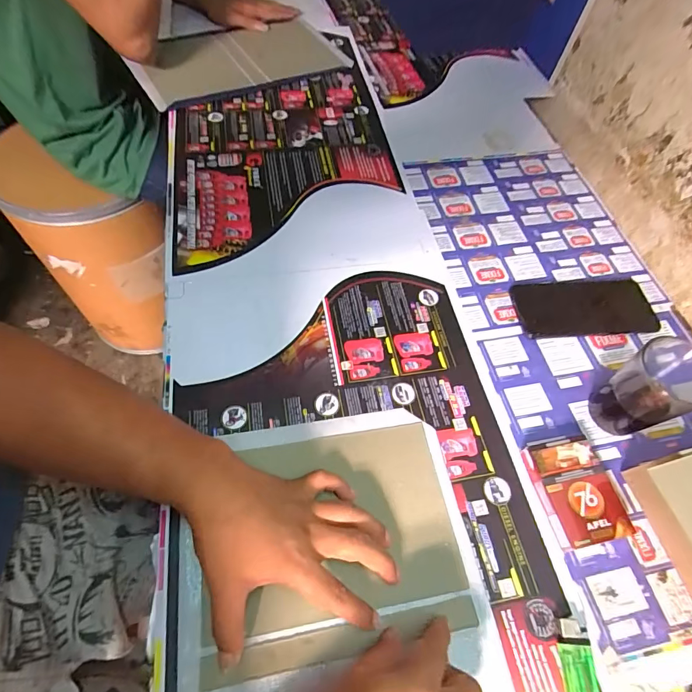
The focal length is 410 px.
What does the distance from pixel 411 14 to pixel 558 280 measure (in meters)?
0.87

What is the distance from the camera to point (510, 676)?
311 mm

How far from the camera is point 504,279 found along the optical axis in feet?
1.70

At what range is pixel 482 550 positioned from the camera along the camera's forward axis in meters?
0.35

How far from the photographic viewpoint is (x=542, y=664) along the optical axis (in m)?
0.32

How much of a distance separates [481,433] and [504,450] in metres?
0.03

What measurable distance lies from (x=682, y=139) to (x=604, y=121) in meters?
0.14

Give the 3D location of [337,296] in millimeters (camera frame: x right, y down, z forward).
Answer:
(-10, -58, 480)

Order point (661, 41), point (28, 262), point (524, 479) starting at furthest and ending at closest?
1. point (28, 262)
2. point (661, 41)
3. point (524, 479)

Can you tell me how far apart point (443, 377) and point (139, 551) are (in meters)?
0.34

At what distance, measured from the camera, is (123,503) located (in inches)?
15.57

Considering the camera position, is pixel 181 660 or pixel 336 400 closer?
pixel 181 660

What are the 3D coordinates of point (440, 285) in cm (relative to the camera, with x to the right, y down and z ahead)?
(11.5, -7.4, 50.3)

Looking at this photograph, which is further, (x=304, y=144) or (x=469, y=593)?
(x=304, y=144)

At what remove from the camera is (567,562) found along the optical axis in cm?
35.4

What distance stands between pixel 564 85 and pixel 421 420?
27.34 inches

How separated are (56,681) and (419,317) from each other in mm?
457

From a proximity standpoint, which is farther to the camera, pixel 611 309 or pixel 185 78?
pixel 185 78

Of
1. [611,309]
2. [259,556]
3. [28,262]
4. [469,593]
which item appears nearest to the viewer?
[259,556]

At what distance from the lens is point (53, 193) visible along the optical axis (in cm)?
145.7

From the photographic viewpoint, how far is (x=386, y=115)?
679 mm

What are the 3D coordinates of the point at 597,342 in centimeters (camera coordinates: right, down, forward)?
(28.8, -0.4, 47.3)

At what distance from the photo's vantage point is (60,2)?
60.2 centimetres
